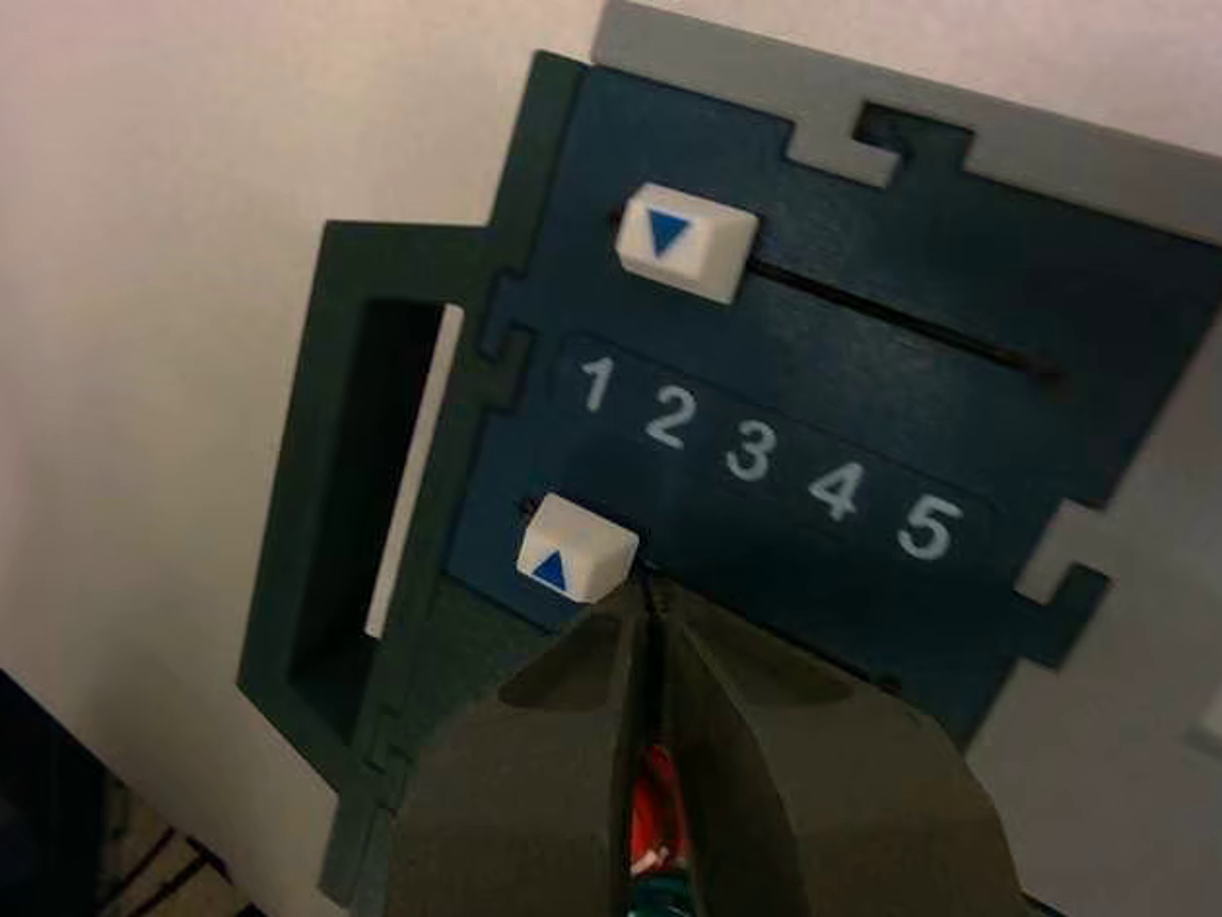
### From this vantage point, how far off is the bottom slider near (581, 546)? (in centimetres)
It's roughly 14.0 centimetres from the lens.

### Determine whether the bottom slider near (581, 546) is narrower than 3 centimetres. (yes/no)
yes

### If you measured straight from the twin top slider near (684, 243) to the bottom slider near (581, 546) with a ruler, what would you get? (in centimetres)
My estimate is 5.3 centimetres.

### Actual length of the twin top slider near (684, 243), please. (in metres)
Maybe 0.019 metres.

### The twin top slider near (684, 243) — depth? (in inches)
4.7 inches from the camera.

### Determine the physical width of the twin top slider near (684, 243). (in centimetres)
1.3 centimetres, roughly.

